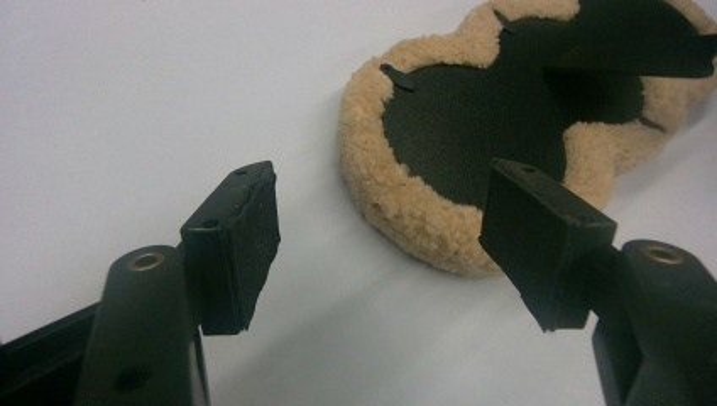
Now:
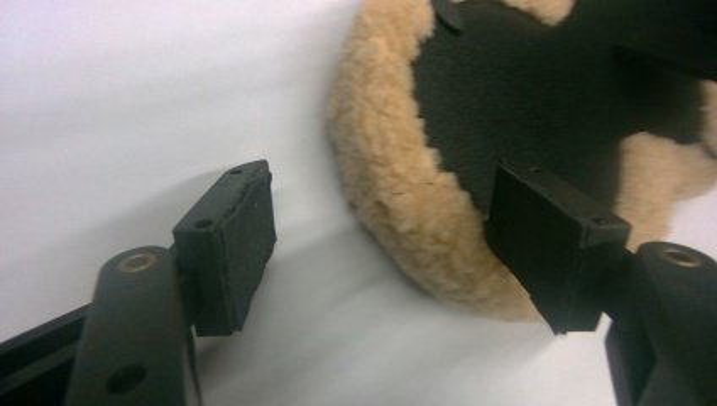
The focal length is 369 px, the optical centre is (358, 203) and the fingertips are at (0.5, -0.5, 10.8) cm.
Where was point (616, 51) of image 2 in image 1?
[546, 72]
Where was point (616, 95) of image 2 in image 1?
[551, 101]
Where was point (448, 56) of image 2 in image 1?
[407, 106]
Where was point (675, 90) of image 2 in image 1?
[605, 86]
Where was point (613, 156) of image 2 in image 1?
[557, 143]
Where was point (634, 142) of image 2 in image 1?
[572, 130]
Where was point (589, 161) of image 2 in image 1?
[535, 150]
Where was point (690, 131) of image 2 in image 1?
[630, 112]
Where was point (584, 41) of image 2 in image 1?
[515, 71]
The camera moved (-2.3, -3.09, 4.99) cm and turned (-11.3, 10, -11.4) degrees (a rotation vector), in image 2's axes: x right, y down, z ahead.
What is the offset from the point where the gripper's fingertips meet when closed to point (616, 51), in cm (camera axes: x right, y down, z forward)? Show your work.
Match in image 1: (546, 72)
Lens distortion: small
Without the rotation = (546, 72) rotated by (11.3, -10, 11.4) degrees = (511, 33)
Disparity in x = 511 - 616 = -105 px
Pixels from centre = 511 - 358 = 153 px
Depth = (focal length · move right - pixels from centre · move ahead) / disparity = (369 · (-2.3) - 153 · 4.99) / (-105) = (-848.7 - 763.47) / (-105) = -1612.17 / (-105) = 15.4 cm
Right of the camera = (x - centre x) · depth / focal length = (616 - 358) · 15.4 / 369 = 10.8 cm
Down from the camera = (y - centre y) · depth / focal length = (51 - 203) · 15.4 / 369 = -6.3 cm
From the fingertips = (right, down, depth) - fingertips = (10.8, -6.3, 15.4) - (0.5, -0.5, 10.8) = (10.3, -5.8, 4.6) cm
If I closed now, would that point be between the fingertips? no
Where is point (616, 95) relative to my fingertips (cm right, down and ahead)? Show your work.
Match in image 1: (551, 101)
Lens distortion: small
Without the rotation = (551, 101) rotated by (11.3, -10, 11.4) degrees = (507, 64)
Disparity in x = 507 - 616 = -109 px
Pixels from centre = 507 - 358 = 149 px
Depth = (focal length · move right - pixels from centre · move ahead) / disparity = (369 · (-2.3) - 149 · 4.99) / (-109) = (-848.7 - 743.51) / (-109) = -1592.21 / (-109) = 14.6 cm
Right of the camera = (x - centre x) · depth / focal length = (616 - 358) · 14.6 / 369 = 10.2 cm
Down from the camera = (y - centre y) · depth / focal length = (95 - 203) · 14.6 / 369 = -4.3 cm
From the fingertips = (right, down, depth) - fingertips = (10.2, -4.3, 14.6) - (0.5, -0.5, 10.8) = (9.7, -3.8, 3.8) cm
If I closed now, would that point be between the fingertips? no
